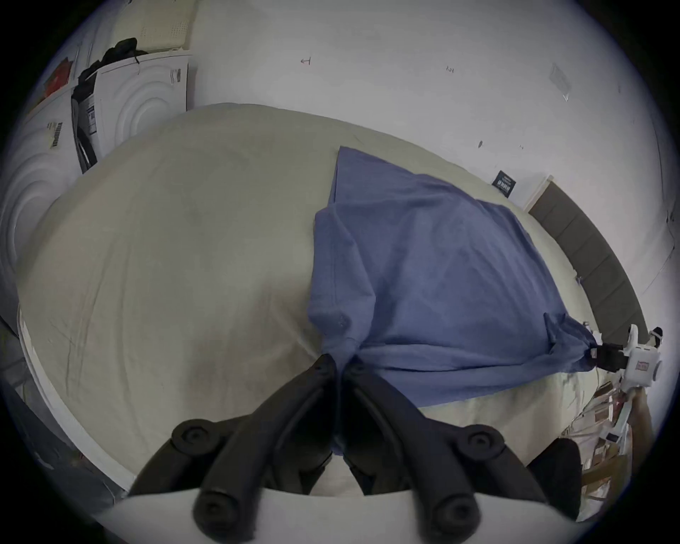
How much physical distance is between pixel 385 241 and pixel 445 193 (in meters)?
0.244

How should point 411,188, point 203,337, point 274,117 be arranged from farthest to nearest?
point 274,117
point 411,188
point 203,337

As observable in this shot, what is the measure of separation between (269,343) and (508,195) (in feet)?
5.043

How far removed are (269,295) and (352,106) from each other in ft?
3.301

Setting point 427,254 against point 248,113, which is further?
point 248,113

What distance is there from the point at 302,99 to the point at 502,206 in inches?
37.75

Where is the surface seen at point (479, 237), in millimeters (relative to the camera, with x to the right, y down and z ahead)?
(256, -65, 311)

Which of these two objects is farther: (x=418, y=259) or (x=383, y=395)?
(x=418, y=259)

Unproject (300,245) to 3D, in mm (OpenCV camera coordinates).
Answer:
(-41, -28, 205)

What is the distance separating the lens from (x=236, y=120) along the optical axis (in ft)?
1.503

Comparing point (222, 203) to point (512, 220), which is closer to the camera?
point (222, 203)

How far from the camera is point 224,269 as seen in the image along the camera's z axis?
0.167 m

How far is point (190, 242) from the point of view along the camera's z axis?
171 millimetres

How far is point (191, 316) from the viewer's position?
136 mm

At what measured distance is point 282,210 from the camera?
0.230 meters

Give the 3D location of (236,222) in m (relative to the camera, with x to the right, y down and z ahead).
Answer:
(-0.116, -0.056, 0.201)

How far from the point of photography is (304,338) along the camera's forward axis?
0.154m

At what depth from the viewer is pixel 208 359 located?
0.124 meters

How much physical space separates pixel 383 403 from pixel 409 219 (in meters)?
0.258

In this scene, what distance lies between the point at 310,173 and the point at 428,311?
271 millimetres

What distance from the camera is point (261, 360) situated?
136 mm

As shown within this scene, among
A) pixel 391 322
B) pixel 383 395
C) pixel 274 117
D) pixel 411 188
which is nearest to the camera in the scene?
pixel 383 395

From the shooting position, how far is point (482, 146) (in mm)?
785
